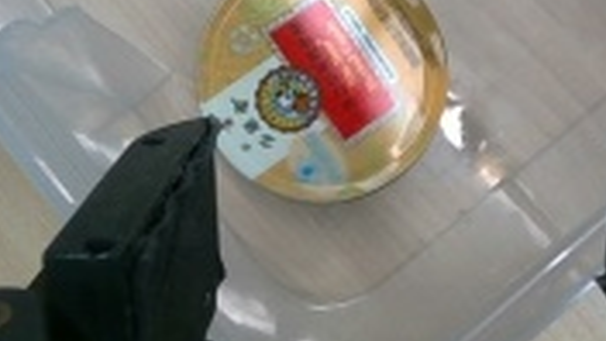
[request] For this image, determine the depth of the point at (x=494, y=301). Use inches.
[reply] 9.0 in
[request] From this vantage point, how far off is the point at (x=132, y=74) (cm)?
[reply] 23.3 cm
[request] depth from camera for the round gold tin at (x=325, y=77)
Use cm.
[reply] 20.5 cm
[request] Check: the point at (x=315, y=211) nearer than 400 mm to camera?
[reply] yes
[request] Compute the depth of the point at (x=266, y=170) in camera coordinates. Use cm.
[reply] 20.7 cm
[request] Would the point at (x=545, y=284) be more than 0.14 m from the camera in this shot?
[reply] yes
